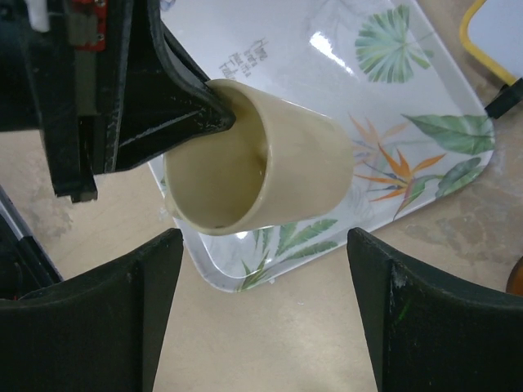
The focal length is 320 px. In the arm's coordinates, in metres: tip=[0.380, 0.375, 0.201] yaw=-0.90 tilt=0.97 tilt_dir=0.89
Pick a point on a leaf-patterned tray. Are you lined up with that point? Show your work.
Leaf-patterned tray: at (368, 64)
Spot straight below the gripper: (320, 223)
Error right in the picture: about 0.048 m
Error up in the picture: about 0.151 m
Picture right, in the arm's axes = (cos(yaw), sin(yaw)) = (cos(-0.90), sin(-0.90)) = (0.622, -0.783)
Picture up, in the arm's axes = (-sin(yaw), cos(yaw)) = (0.783, 0.622)
Move = error right * picture right + error up * picture up = 0.048 * (0.622, -0.783) + 0.151 * (0.783, 0.622) = (0.148, 0.056) m
Target = tip + move = (0.380, 0.375) + (0.148, 0.056) = (0.528, 0.431) m
Length of the move = sqrt(0.148^2 + 0.056^2) = 0.158 m
Lined up (within 0.02 m)? 0.158 >= 0.02, so no
